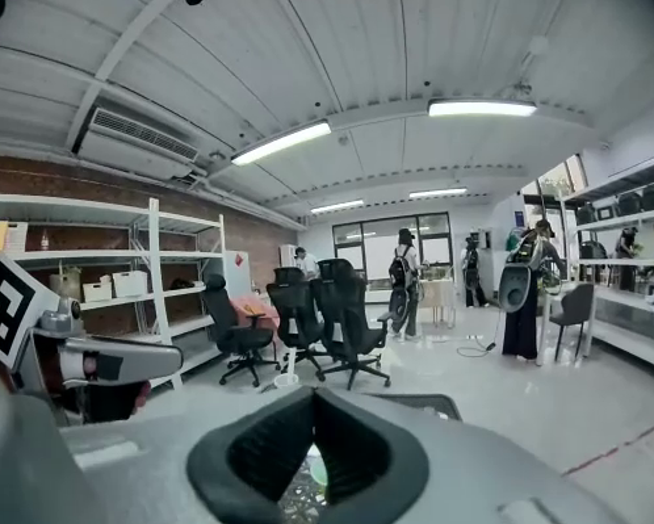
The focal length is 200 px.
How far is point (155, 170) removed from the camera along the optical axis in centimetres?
193.9

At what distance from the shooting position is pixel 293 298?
1858 mm

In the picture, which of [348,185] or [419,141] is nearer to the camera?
[419,141]

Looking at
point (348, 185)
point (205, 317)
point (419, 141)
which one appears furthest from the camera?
point (348, 185)

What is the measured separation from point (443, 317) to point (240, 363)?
3533 millimetres

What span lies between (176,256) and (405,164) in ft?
12.843

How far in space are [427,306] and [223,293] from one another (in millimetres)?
3021

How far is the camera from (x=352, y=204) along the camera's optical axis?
4378 millimetres

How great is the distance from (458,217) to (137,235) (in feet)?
21.498

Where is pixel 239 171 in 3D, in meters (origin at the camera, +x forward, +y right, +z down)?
(3.127, -1.464, -1.584)

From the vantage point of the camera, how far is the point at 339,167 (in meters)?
3.474

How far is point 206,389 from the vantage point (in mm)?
1564

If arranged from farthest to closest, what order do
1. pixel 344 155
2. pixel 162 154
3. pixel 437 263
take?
pixel 437 263, pixel 344 155, pixel 162 154

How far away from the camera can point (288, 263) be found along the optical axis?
5.151 metres

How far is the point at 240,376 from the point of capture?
6.087 ft

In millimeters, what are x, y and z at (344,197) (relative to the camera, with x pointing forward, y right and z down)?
(4936, 448, -1619)

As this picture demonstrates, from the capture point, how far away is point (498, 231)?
13.641 feet

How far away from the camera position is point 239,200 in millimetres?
3348

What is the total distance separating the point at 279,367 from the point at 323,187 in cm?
363.4

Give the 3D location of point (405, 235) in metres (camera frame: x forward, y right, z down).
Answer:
(2.757, 1.111, -0.388)

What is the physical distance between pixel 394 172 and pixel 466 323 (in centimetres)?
312.5

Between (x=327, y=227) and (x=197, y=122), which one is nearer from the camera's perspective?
(x=197, y=122)

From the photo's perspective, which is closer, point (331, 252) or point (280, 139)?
point (280, 139)
